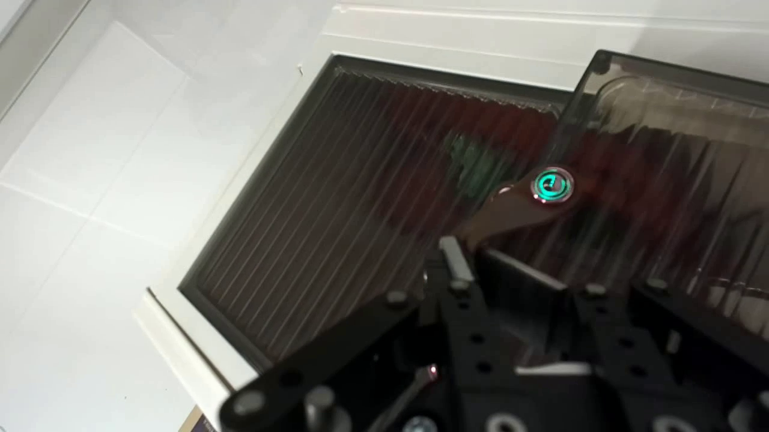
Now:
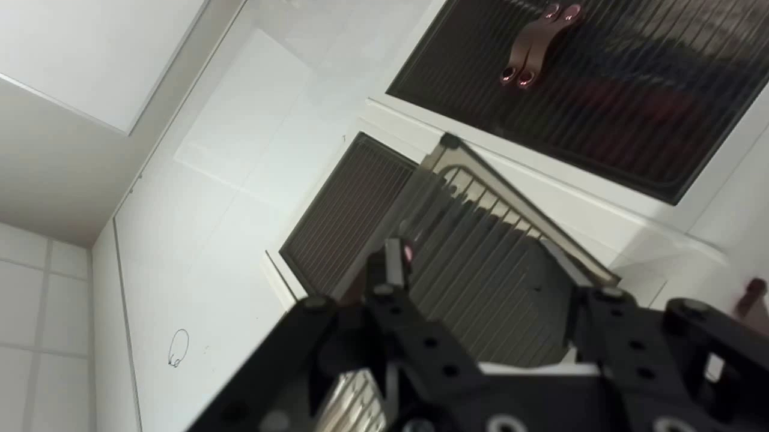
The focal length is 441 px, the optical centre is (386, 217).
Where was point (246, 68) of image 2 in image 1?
[99, 62]
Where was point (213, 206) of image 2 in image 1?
[49, 240]
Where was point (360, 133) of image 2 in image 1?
[334, 57]
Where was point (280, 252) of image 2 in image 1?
[180, 287]
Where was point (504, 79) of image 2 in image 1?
out of view
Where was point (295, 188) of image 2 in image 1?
[179, 203]
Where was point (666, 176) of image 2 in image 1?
out of view
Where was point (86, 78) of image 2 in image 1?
out of view
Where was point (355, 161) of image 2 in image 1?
[329, 105]
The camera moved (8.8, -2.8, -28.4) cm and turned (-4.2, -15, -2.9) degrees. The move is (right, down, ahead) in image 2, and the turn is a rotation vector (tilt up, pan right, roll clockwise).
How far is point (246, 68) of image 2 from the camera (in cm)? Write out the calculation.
Same point in image 1: (99, 62)
Lens distortion: small
Without the rotation = (99, 62) rotated by (4.2, 15, 2.9) degrees = (245, 35)
Disparity in y = 35 - 68 = -33 px
Pixels from centre = 35 - 217 = -182 px
Depth = (focal length * move down - pixels from centre * move ahead) / disparity = (441 * (-2.8) - (-182) * (-28.4)) / (-33) = (-1234.8 - 5168.8) / (-33) = -6403.6 / (-33) = 194.0 cm
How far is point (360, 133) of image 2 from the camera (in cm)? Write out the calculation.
Same point in image 1: (334, 57)
Lens distortion: small
Without the rotation = (334, 57) rotated by (4.2, 15, 2.9) degrees = (460, 19)
Disparity in y = 19 - 133 = -114 px
Pixels from centre = 19 - 217 = -198 px
Depth = (focal length * move down - pixels from centre * move ahead) / disparity = (441 * (-2.8) - (-198) * (-28.4)) / (-114) = (-1234.8 - 5623.2) / (-114) = -6858 / (-114) = 60.2 cm
